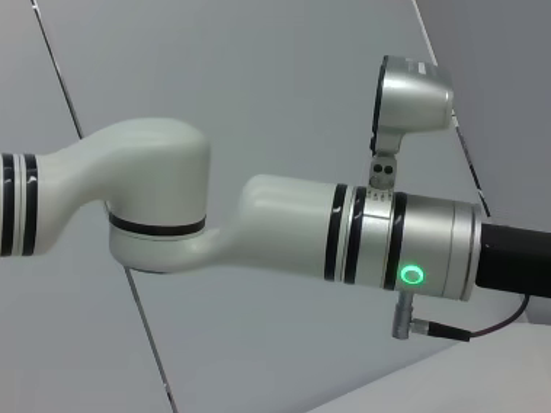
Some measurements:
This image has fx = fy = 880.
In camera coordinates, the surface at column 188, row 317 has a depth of 0.910 metres.
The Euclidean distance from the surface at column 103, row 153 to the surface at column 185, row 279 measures 0.417 metres.
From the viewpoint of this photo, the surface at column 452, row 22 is 0.939 metres away.
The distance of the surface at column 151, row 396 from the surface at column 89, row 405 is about 0.061 metres.
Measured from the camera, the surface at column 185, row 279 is 0.910 metres away.
